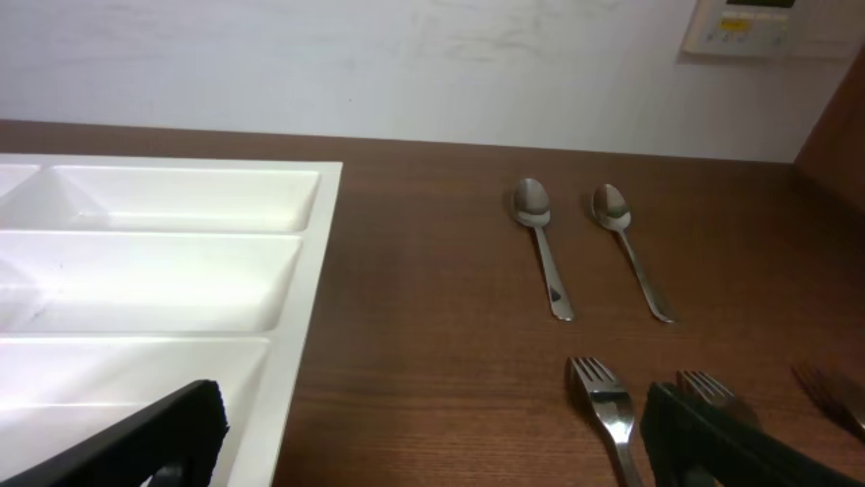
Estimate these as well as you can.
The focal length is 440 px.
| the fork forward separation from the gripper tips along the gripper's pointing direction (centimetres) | 13.1 |
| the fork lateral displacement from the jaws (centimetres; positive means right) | 10.7 |
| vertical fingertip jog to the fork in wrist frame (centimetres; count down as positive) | 13.1 |
